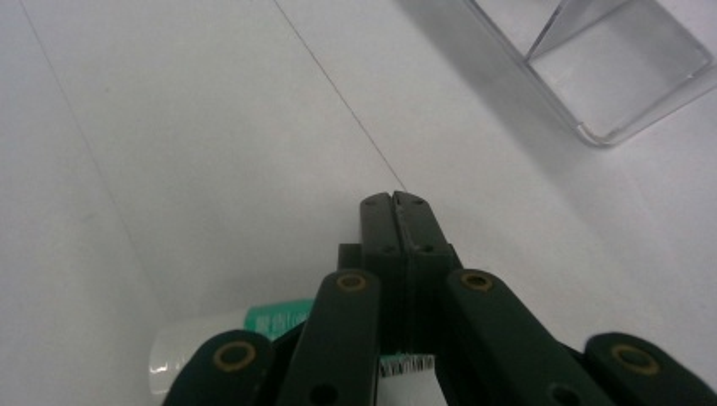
The distance between the camera and pixel column 156, row 217 comes out to 13.3 centimeters.
The real-world distance between pixel column 677, row 308 and pixel column 171, row 344 is approximately 16.4 centimeters.
Out of pixel column 44, row 32 and pixel column 711, row 163, closest to the camera is pixel column 711, row 163.
From where the picture was taken, pixel column 677, row 308 is about 11.6 centimeters away.
From where the picture was taken, pixel column 504, row 137 is about 13.2 centimeters away.
